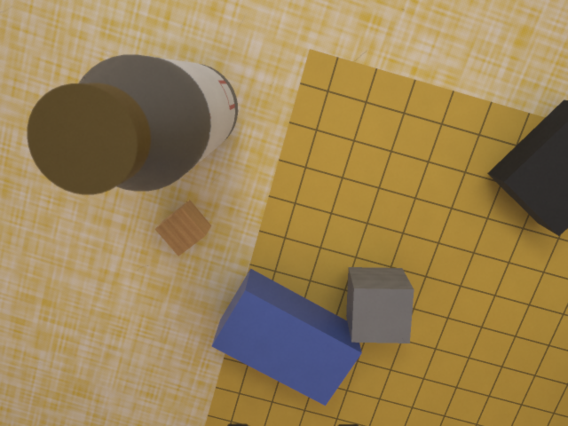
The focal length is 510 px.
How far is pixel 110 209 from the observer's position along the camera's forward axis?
30.4cm

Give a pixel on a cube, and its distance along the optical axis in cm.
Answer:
(379, 305), 27.9 cm

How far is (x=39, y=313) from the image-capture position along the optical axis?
322 millimetres

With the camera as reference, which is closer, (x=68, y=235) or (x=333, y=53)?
(x=333, y=53)

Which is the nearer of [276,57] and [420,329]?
[276,57]

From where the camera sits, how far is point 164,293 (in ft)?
1.038

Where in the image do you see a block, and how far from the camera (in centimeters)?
(287,337), 28.5 centimeters

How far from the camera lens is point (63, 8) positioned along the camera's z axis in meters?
0.275

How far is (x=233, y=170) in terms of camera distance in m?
0.296

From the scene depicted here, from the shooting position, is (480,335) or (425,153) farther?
(480,335)

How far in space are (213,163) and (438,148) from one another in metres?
0.129

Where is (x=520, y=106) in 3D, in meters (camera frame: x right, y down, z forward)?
(0.131, -0.059, 0.282)

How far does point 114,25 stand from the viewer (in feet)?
0.909

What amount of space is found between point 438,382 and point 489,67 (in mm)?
195

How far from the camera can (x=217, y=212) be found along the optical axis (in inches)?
11.90

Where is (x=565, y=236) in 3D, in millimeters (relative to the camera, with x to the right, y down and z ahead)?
(166, 14, 300)

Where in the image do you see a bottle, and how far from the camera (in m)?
[122,131], 0.136 m

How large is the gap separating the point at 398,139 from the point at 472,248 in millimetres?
80

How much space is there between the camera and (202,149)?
192 mm

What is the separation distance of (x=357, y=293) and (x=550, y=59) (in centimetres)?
16.4
